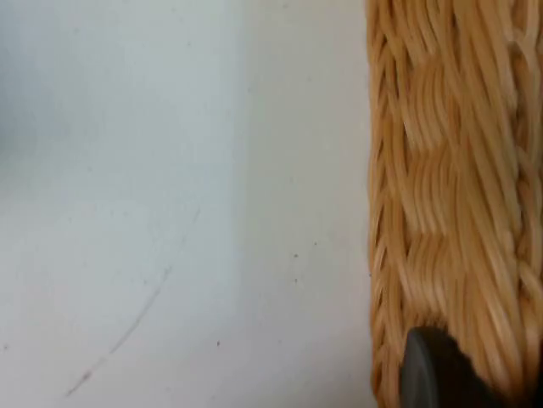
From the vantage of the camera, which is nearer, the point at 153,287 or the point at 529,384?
the point at 529,384

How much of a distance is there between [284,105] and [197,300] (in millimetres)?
69

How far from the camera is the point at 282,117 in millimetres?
168

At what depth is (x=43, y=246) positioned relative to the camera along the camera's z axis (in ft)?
0.413

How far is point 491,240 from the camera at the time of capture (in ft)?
0.370

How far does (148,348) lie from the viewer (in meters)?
0.136

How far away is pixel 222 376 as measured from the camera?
0.146 metres

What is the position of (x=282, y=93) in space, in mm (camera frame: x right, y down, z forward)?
(2, -39, 169)

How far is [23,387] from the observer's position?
0.120 m

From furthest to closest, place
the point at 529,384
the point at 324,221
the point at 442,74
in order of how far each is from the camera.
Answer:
1. the point at 324,221
2. the point at 442,74
3. the point at 529,384

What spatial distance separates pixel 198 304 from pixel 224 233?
2.2 centimetres

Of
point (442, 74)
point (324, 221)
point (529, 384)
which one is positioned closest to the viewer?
point (529, 384)

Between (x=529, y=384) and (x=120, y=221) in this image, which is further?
(x=120, y=221)

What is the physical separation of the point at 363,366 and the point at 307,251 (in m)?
0.043

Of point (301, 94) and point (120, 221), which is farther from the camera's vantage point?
point (301, 94)

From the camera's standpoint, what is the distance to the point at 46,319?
12.4cm

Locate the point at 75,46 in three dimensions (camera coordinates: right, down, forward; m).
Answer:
(-0.052, -0.043, 0.136)

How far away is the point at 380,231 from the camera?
0.544 ft

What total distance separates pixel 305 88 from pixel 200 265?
69mm

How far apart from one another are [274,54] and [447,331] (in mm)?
102

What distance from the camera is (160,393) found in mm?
137

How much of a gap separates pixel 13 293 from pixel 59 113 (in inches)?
1.79

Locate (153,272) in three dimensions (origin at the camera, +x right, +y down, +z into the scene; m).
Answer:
(-0.032, 0.016, 0.139)
